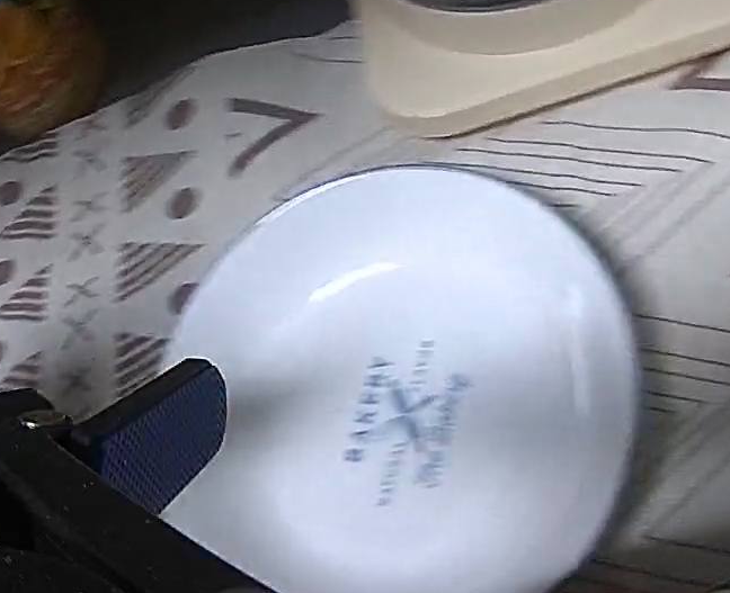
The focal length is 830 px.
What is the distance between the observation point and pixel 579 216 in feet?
0.97

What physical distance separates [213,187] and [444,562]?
193 mm

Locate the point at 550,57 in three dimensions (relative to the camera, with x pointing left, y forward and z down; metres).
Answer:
(-0.069, 0.301, -0.090)

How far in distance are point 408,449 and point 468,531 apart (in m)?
0.04

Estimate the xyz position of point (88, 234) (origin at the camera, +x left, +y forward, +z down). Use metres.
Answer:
(0.138, 0.400, -0.027)

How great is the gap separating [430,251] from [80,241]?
0.632 ft

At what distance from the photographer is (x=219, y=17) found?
0.41 meters

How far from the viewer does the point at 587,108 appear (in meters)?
0.31

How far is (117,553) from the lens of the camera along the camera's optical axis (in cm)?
7.0

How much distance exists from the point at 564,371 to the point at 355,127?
143 mm

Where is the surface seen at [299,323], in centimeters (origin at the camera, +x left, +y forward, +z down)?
(2.5, 32.0, 1.1)

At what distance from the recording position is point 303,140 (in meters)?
0.36

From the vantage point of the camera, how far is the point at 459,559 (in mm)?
272

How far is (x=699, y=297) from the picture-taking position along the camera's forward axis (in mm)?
268

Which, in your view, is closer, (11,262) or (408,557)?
(408,557)

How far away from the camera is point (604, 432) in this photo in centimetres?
25.6

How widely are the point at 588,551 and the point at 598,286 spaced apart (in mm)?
84

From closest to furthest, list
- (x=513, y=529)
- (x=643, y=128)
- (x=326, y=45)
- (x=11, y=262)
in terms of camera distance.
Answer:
(x=513, y=529), (x=643, y=128), (x=326, y=45), (x=11, y=262)

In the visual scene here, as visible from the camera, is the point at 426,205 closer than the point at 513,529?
No

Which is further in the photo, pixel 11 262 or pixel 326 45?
pixel 11 262

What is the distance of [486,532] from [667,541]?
0.06 meters

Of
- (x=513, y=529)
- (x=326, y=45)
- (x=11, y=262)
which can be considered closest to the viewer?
(x=513, y=529)

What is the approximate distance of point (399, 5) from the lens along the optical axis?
30.9cm
